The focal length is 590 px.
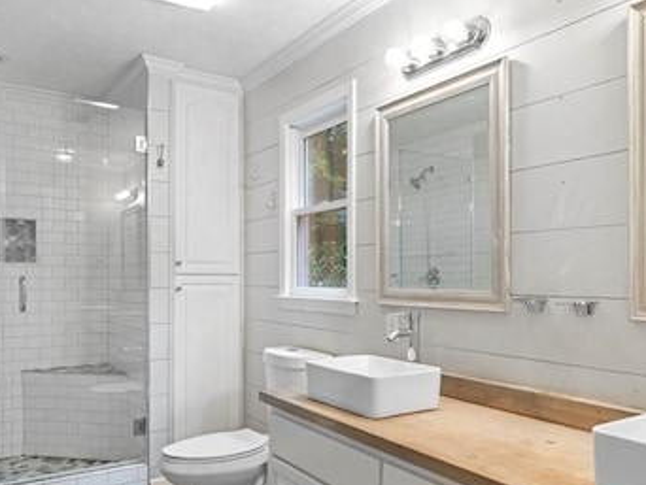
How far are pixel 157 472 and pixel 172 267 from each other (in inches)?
46.5

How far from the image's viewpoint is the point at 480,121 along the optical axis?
2.08 m

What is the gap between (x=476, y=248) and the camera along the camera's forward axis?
81.9 inches

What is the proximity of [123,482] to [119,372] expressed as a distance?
2.29 ft

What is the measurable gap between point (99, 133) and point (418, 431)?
10.2 ft

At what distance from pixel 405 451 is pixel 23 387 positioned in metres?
3.18

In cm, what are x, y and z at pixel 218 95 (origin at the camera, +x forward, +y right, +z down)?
(371, -63, -89)

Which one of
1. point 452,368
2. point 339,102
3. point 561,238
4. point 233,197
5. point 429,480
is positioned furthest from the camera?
point 233,197

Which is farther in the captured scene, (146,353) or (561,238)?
(146,353)

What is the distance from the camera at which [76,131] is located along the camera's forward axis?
4.00m

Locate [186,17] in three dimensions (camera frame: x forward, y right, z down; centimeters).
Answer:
(292, -65, -106)

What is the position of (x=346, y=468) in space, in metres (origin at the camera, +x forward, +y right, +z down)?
(1.75, 0.07, 0.68)

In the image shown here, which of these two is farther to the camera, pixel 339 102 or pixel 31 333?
pixel 31 333

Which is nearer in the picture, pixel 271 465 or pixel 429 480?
pixel 429 480

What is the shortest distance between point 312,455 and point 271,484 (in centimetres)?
35

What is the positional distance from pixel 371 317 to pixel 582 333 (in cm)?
106

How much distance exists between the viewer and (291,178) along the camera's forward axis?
3.34 m

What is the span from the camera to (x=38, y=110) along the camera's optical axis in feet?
13.2

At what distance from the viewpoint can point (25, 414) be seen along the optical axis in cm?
381

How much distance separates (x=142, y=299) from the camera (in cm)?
348

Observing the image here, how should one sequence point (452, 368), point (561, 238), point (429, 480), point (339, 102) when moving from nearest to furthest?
point (429, 480) → point (561, 238) → point (452, 368) → point (339, 102)

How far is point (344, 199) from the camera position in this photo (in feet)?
9.62

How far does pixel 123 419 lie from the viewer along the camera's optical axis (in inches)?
139
